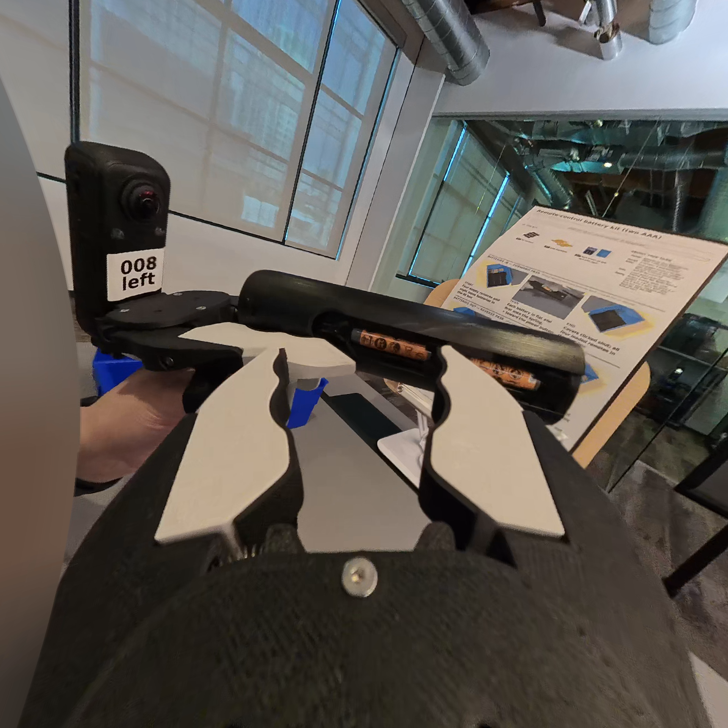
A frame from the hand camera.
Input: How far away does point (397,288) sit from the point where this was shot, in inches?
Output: In this image, the depth of point (397,288) is roughly 180.9 inches.
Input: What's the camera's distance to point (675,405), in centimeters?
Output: Seen from the camera, point (675,405) lies at a depth of 402.1 centimeters.
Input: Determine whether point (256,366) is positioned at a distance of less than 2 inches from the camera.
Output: No.
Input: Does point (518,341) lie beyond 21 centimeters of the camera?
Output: No.
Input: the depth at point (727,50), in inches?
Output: The distance from the camera to point (727,50) is 69.1 inches.
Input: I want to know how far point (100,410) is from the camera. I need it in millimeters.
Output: Relative to the camera, point (100,410) sits at a depth of 185 millimeters.
